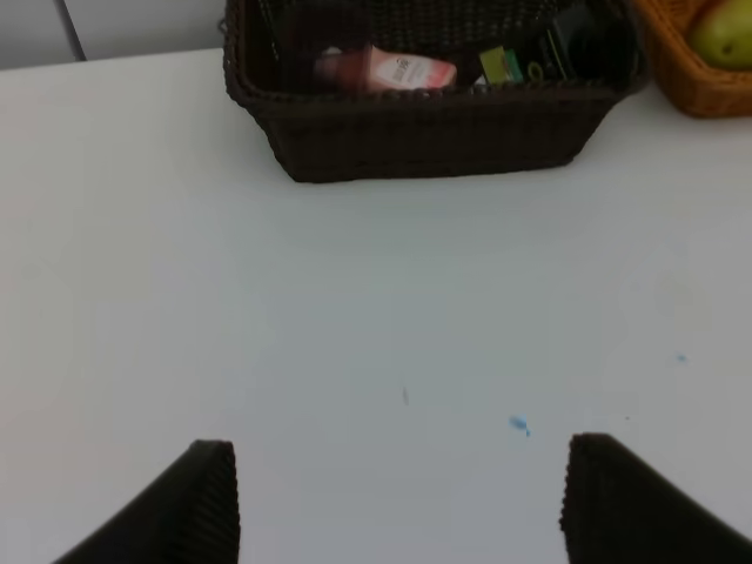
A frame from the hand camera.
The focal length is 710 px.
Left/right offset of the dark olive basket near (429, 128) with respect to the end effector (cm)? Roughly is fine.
right by 3 centimetres
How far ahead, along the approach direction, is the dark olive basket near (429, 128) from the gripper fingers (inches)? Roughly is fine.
roughly 16 inches
